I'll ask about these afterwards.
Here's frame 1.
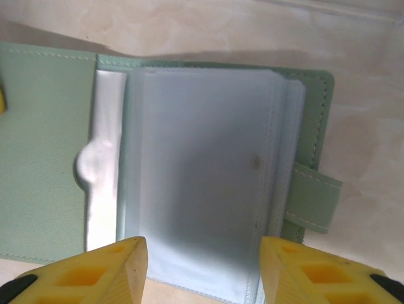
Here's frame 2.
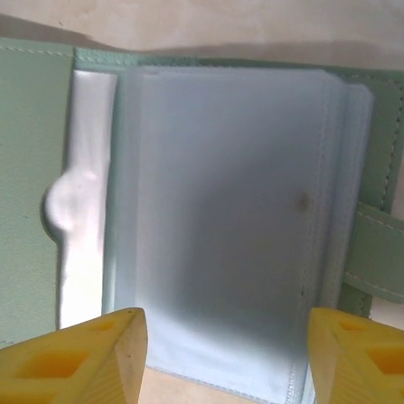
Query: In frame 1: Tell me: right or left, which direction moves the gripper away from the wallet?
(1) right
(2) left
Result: 1
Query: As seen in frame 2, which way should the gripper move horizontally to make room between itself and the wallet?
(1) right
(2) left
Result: 1
